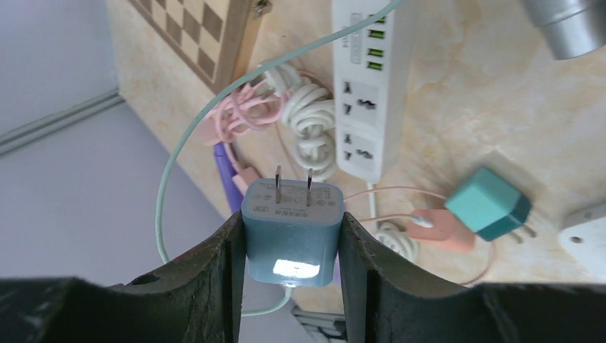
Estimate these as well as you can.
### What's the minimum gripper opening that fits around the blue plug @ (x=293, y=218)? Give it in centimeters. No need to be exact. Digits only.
4

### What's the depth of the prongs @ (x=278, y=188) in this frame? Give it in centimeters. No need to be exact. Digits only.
13

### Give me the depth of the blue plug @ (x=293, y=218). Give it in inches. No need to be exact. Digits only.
5

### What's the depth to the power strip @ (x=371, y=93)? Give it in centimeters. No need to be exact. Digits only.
23

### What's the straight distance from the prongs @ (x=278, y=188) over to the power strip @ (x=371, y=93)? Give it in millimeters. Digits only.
138

